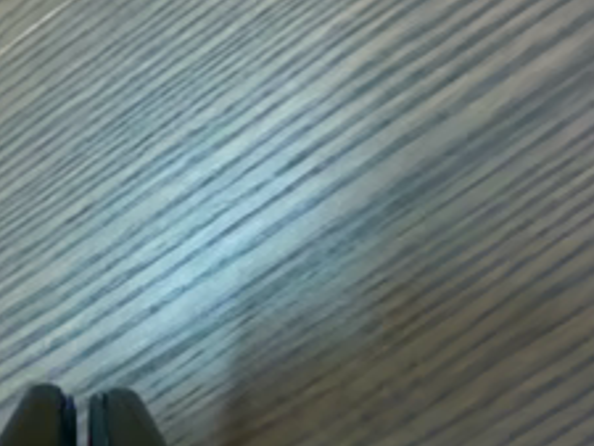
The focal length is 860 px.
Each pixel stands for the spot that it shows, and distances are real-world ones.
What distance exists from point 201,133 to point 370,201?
43 millimetres

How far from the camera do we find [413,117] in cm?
20.9

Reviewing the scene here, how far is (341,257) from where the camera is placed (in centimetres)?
20.9

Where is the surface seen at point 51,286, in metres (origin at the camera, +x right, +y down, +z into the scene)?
(-0.061, 0.016, 0.211)

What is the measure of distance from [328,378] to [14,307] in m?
0.078

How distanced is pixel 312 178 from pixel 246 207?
0.056 feet

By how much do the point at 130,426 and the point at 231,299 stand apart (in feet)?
0.418

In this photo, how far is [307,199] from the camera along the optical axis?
21.0cm

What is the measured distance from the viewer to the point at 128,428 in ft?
0.265

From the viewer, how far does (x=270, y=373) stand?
0.682ft

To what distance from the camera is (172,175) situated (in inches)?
8.32

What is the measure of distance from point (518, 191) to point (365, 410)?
0.195ft

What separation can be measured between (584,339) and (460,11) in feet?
0.250

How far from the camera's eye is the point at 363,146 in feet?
0.687

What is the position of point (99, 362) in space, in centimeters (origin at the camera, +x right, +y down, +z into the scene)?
(-4.8, 3.4, 21.0)

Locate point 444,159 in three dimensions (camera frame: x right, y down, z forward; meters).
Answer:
(0.032, -0.015, 0.209)

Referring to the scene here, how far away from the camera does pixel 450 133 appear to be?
20.9 centimetres

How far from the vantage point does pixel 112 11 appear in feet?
0.703
